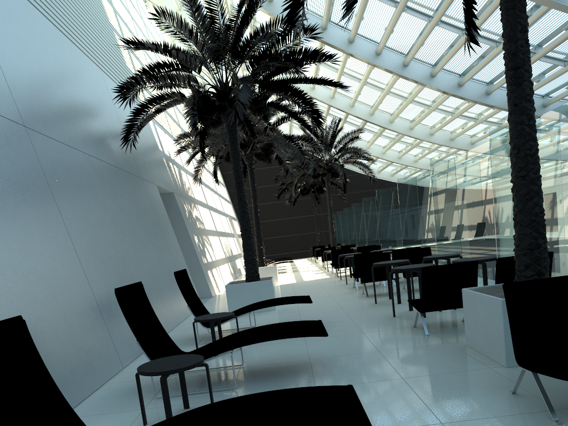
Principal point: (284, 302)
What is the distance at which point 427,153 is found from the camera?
83.3 feet

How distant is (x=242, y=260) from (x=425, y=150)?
1141 cm

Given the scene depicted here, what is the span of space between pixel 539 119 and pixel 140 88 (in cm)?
745

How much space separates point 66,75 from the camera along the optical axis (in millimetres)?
8280

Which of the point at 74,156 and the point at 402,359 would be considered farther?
the point at 74,156

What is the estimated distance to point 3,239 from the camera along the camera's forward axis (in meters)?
4.69

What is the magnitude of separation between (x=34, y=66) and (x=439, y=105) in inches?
591

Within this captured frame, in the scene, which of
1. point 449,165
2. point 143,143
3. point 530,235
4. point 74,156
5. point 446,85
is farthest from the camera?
point 446,85

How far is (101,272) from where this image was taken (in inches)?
268

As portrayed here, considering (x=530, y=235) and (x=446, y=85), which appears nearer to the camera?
(x=530, y=235)

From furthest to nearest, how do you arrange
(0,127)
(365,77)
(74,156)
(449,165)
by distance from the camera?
(365,77), (449,165), (74,156), (0,127)

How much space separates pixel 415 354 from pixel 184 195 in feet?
40.4

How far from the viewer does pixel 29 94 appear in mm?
6488

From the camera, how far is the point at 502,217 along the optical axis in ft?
23.3

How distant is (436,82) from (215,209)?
448 inches

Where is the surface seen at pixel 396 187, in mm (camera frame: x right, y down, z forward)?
(3439, -3511, 14733)

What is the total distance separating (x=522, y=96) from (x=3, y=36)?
637 cm

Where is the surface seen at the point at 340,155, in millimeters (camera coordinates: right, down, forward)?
(2780, -7207, 23645)

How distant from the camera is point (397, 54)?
51.3ft

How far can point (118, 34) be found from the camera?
47.3ft

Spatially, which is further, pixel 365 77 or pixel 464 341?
pixel 365 77

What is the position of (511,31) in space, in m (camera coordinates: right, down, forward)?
(2.17, -2.60, 4.63)

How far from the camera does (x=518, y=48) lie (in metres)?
4.61
